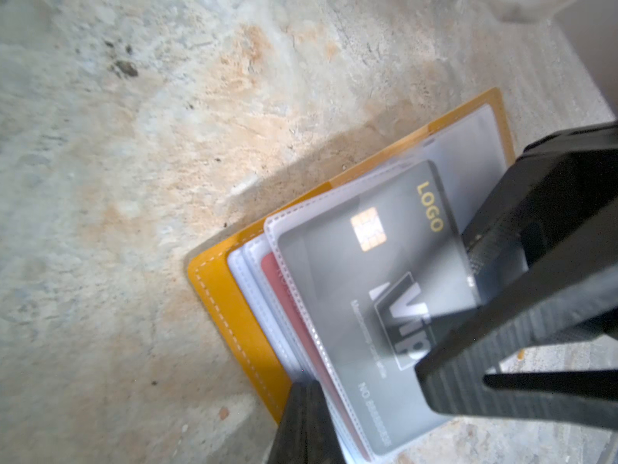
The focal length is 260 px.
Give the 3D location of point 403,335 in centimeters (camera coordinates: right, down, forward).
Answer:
(3.1, 3.2, 8.4)

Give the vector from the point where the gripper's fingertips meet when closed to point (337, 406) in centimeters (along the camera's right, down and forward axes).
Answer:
(1.2, 0.1, -0.4)

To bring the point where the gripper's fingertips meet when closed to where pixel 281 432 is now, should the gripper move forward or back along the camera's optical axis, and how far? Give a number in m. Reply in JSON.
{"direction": "back", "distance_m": 0.026}

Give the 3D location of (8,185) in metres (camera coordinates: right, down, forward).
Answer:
(-0.080, -0.012, 0.068)

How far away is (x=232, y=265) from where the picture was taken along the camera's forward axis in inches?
3.30

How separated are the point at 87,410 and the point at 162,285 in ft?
0.122

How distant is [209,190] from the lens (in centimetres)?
9.0

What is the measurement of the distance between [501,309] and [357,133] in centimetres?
8.5

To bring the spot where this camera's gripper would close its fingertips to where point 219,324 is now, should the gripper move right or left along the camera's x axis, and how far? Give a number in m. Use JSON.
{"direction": "left", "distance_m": 0.027}

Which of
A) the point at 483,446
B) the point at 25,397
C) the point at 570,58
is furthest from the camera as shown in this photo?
the point at 570,58

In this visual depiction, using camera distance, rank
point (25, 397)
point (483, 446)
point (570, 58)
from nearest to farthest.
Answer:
point (25, 397) < point (483, 446) < point (570, 58)

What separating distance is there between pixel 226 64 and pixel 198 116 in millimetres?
22

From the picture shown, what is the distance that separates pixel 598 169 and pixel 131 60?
14.6cm

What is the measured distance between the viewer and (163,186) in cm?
8.4

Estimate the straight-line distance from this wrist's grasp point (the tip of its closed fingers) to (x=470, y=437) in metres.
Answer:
0.113

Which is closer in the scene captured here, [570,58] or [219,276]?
[219,276]

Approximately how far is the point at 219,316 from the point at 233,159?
52 millimetres

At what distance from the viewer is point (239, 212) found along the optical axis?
9.3cm

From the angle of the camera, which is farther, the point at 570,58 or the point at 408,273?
the point at 570,58

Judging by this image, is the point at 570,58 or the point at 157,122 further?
the point at 570,58

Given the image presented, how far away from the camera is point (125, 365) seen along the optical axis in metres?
0.074

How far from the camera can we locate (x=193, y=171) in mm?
88

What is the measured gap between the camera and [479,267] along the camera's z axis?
0.088m

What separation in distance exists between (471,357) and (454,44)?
16.2 centimetres

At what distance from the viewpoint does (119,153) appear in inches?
3.13

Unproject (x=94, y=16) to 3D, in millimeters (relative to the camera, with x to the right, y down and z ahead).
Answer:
(-65, -61, 80)

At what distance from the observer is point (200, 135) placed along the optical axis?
9.0 centimetres
